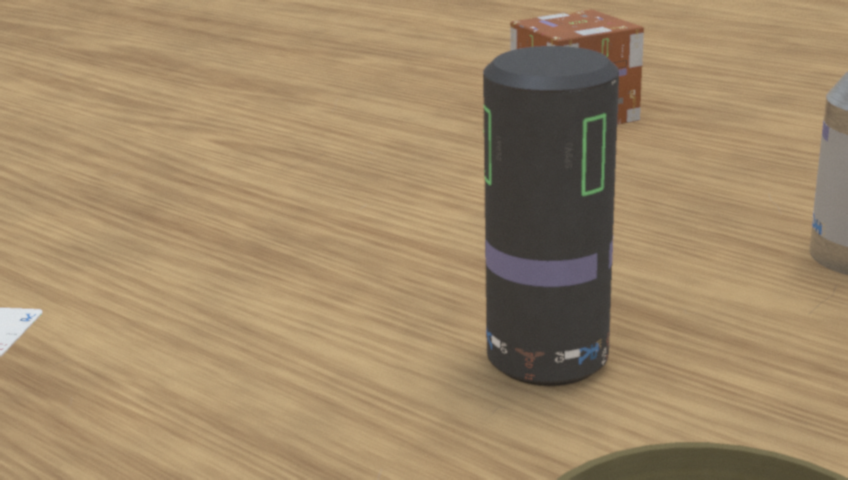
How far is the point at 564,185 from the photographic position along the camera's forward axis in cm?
45.1

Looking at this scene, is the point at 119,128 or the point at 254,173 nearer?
the point at 254,173

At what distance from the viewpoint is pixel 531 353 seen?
1.582 feet

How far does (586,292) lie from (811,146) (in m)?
0.342

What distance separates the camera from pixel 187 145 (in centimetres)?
79.2

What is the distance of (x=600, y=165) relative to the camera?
1.491 feet

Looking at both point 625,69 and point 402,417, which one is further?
point 625,69

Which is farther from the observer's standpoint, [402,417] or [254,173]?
[254,173]

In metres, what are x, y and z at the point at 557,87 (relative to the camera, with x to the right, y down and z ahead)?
(0.050, -0.057, 0.435)

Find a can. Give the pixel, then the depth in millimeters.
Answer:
[549, 211], 455 millimeters

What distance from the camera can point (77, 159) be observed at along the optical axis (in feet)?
2.538

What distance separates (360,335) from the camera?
0.538m

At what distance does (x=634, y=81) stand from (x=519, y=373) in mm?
362

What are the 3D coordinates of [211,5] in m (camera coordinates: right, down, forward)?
(-0.217, -0.239, 1.193)

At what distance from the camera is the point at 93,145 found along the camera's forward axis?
799 mm

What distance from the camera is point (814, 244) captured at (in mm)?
595

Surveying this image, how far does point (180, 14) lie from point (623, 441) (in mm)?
832

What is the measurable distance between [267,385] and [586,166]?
0.165 metres
